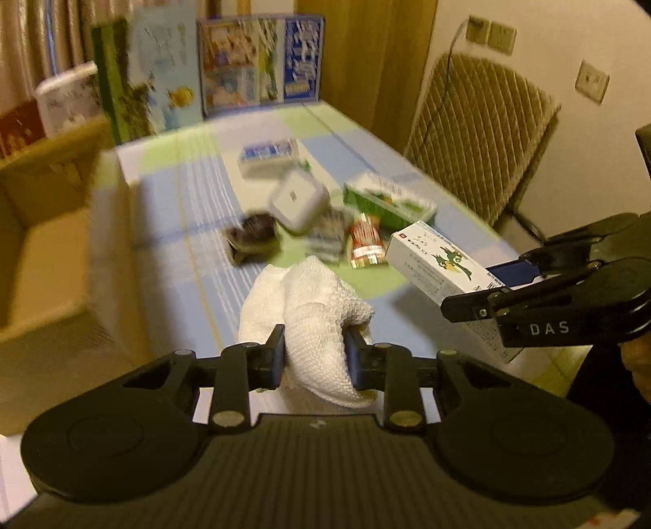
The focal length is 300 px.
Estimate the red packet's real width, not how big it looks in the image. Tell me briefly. That'd be about 35 millimeters.
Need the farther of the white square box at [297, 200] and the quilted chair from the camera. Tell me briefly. The quilted chair is deeper.
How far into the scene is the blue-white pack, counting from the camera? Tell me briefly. The depth is 408 millimeters.
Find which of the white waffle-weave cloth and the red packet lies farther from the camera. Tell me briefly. The red packet is farther.
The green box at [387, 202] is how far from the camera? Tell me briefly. Depth: 368 millimeters.
